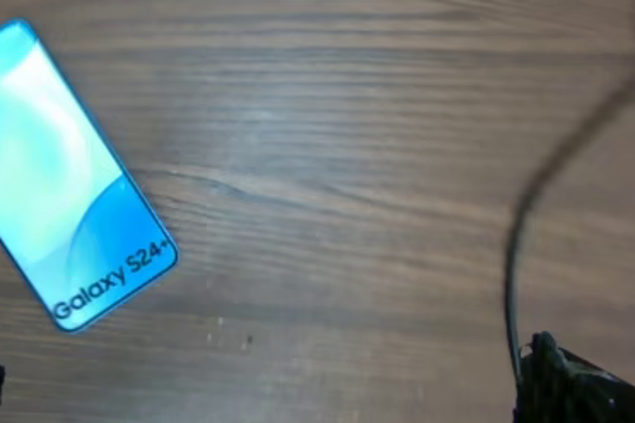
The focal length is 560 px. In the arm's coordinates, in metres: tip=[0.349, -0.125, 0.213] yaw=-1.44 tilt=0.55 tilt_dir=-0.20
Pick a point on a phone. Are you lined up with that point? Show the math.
Phone: pixel (40, 195)
Spot straight below the gripper: (183, 258)
Offset right in the image ≈ -0.076 m
Offset up in the image ≈ 0.034 m
Image right, in the arm's axes = (cos(yaw), sin(yaw)) = (cos(-1.44), sin(-1.44)) = (0.130, -0.991)
Image up, in the arm's axes = (-sin(yaw), cos(yaw)) = (0.991, 0.130)
Move = offset right × image right + offset up × image up = -0.076 × (0.130, -0.991) + 0.034 × (0.991, 0.130) = (0.024, 0.080) m
Target = tip + move = (0.349, -0.125) + (0.024, 0.080) = (0.373, -0.045) m
Length of the move = √(0.024² + 0.080²) = 0.084 m
Lined up (within 0.02 m)? 0.084 ≥ 0.02, so no
